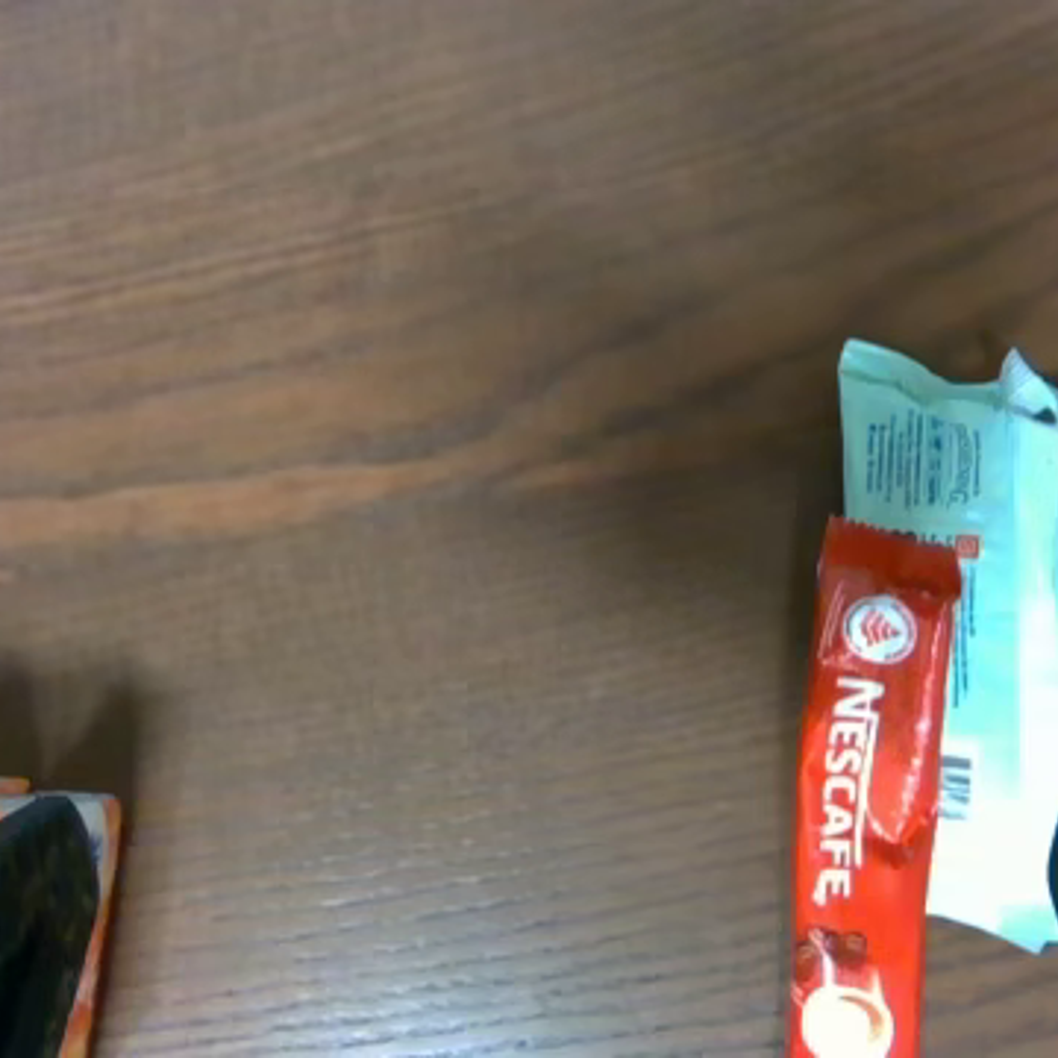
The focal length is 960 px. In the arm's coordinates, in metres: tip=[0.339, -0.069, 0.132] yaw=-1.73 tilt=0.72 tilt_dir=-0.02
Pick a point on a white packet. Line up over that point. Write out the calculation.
White packet: pixel (977, 459)
Spot straight below the gripper: (621, 832)
Offset right in the image ~ 0.083 m
Offset up in the image ~ 0.083 m
Image right, in the arm's axes = (cos(yaw), sin(yaw)) = (cos(-1.73), sin(-1.73)) = (-0.159, -0.987)
Image up, in the arm's axes = (-sin(yaw), cos(yaw)) = (0.987, -0.159)
Move = offset right * image right + offset up * image up = 0.083 * (-0.159, -0.987) + 0.083 * (0.987, -0.159) = (0.069, -0.095) m
Target = tip + move = (0.339, -0.069) + (0.069, -0.095) = (0.408, -0.164) m
Length of the move = sqrt(0.069**2 + (-0.095)**2) = 0.117 m
Lined up before the move (within 0.02 m)? 0.117 >= 0.02, so no
